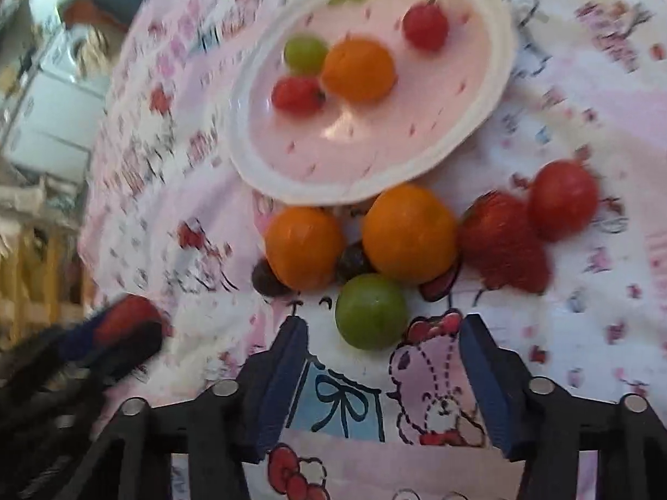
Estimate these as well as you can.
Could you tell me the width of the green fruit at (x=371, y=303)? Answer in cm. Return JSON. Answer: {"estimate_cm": 3.0}
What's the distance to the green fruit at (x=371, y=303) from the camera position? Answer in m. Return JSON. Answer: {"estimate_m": 0.133}
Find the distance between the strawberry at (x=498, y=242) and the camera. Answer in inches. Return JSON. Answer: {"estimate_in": 4.9}
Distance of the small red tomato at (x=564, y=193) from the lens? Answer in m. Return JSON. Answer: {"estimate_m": 0.119}
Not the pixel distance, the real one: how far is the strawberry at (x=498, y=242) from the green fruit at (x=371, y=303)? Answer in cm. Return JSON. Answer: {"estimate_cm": 5.6}
